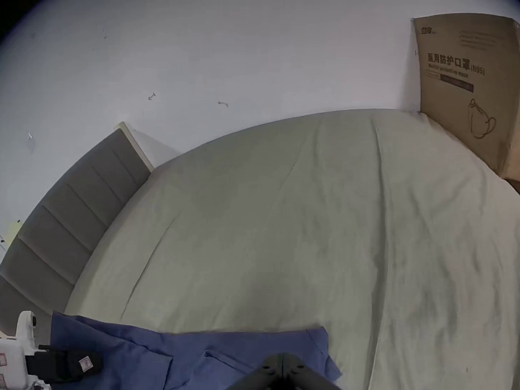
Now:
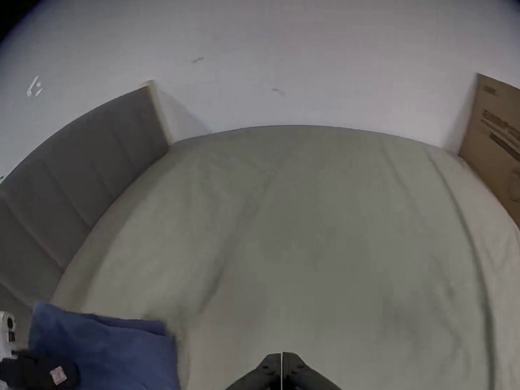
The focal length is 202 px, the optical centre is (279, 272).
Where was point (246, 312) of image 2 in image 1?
[152, 288]
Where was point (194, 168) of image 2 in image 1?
[158, 190]
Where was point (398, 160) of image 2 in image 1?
[326, 133]
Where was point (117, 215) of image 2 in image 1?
[108, 238]
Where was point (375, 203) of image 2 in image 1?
[271, 183]
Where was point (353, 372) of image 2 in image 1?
[196, 326]
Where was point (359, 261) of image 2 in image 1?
[230, 238]
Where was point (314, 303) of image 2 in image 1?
[187, 277]
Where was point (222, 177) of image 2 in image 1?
[170, 194]
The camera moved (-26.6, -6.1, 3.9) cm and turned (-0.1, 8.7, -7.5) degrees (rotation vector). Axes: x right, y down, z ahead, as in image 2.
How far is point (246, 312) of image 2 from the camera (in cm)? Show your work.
Same point in image 1: (152, 288)
Lens distortion: too large to triangulate
Depth by eye ≈ 27.5 cm
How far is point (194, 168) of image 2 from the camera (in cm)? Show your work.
Same point in image 1: (158, 190)
Lens distortion: too large to triangulate
Depth by eye ≈ 56.0 cm
